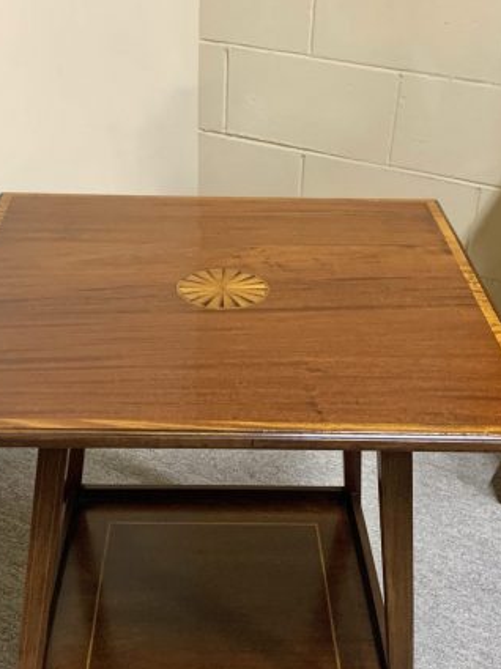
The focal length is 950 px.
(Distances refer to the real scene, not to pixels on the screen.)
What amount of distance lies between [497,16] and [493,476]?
1009mm

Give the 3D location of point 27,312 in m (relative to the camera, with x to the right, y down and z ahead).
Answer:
(-0.28, -0.03, 1.17)

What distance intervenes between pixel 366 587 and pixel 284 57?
1471 mm

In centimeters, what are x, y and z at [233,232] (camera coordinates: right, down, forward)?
(-3, -15, 143)

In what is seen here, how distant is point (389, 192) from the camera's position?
2438mm

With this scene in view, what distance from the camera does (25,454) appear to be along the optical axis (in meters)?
2.05

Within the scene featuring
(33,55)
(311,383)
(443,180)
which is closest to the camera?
(311,383)

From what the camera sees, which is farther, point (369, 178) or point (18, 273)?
point (369, 178)

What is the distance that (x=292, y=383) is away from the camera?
1.05m

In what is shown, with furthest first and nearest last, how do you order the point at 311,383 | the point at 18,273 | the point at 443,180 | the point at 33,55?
the point at 443,180 → the point at 33,55 → the point at 18,273 → the point at 311,383

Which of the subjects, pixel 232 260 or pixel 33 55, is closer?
pixel 232 260

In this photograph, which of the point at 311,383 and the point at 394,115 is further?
the point at 394,115

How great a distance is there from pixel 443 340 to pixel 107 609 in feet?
2.08

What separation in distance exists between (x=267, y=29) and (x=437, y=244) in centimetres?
122

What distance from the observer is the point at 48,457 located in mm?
1088

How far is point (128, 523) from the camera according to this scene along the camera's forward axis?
5.06 feet

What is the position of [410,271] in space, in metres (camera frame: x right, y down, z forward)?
(0.22, -0.08, 1.32)

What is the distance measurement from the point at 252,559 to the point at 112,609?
24 centimetres

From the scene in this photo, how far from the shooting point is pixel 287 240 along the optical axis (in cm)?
141

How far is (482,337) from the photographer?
3.78ft

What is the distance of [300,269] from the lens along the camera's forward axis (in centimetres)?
132

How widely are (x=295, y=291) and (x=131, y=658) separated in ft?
1.81

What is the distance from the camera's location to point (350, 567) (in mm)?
1474
